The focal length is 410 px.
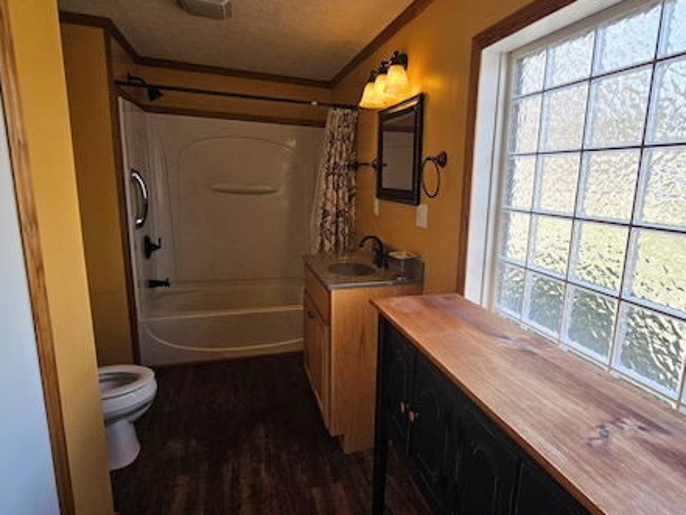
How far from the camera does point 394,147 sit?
239 cm

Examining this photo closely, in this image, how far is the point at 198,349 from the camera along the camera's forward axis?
10.5ft

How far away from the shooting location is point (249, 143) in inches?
151

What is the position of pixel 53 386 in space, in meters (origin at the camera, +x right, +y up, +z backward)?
(-0.77, -0.35, -1.22)

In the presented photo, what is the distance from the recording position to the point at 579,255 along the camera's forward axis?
125cm

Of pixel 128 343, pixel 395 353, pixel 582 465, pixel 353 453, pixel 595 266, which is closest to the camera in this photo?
pixel 582 465

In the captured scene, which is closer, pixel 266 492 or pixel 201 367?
pixel 266 492

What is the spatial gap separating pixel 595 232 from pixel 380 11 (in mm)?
1692

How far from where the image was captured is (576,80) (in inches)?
50.0

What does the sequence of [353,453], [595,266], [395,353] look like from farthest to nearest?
1. [353,453]
2. [395,353]
3. [595,266]

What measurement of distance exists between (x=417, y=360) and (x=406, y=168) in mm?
1250

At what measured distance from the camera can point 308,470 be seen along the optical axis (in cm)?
200

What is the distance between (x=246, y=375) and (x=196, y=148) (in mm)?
2000

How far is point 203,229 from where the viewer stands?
388cm

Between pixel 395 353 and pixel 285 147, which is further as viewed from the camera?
pixel 285 147

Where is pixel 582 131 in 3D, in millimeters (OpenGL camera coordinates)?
(784, 411, -1245)

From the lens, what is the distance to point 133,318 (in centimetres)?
305

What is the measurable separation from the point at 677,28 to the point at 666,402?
0.97 metres

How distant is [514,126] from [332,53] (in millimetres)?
1821

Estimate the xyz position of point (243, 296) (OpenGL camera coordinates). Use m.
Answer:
(-0.88, -0.36, -3.92)

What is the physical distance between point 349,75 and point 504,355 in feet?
9.17

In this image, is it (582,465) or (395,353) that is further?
(395,353)

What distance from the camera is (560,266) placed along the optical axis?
1330 mm
